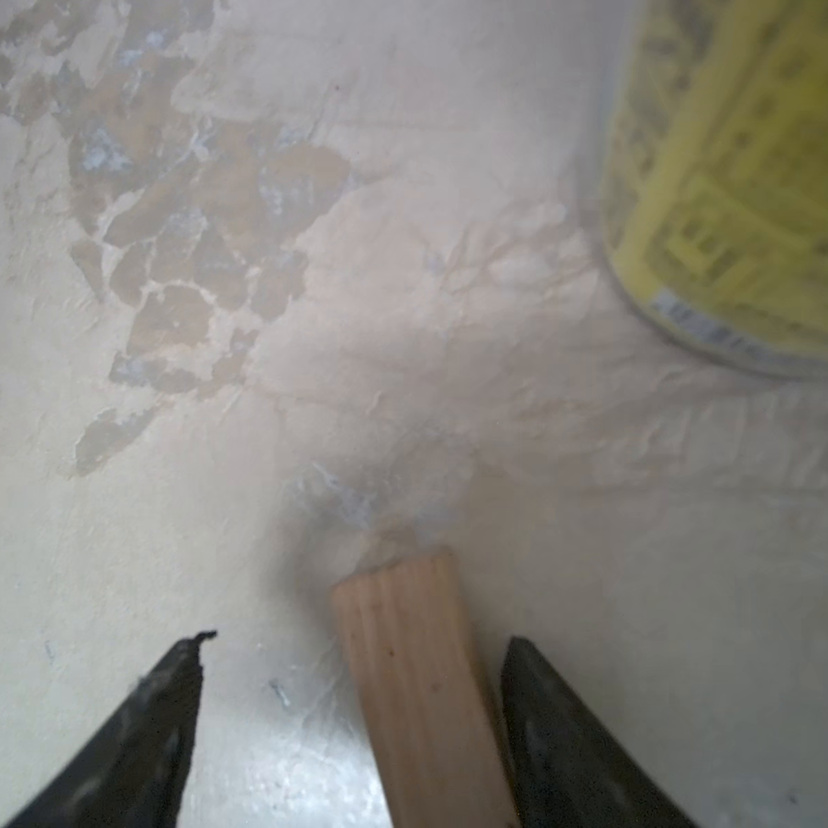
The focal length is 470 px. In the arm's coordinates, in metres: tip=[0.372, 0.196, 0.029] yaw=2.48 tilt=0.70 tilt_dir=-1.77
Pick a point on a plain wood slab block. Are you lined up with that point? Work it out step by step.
Plain wood slab block: pixel (420, 688)
Spot straight below the gripper: (347, 675)
Gap right in the image ≈ 0.015 m
Gap up in the image ≈ 0.000 m
Image right, in the arm's axes = (cos(yaw), sin(yaw)) = (cos(2.48), sin(2.48)) = (-0.789, 0.614)
Image up, in the arm's axes = (-sin(yaw), cos(yaw)) = (-0.614, -0.789)
Move = gap right · image right + gap up · image up = 0.015 · (-0.789, 0.614) + 0.000 · (-0.614, -0.789) = (-0.012, 0.009) m
Goal = tip + move = (0.372, 0.196) + (-0.012, 0.009) = (0.360, 0.205) m
Distance to move = √((-0.012)² + 0.009²) = 0.015 m
Lined up (within 0.02 m)? 0.015 < 0.02, so yes
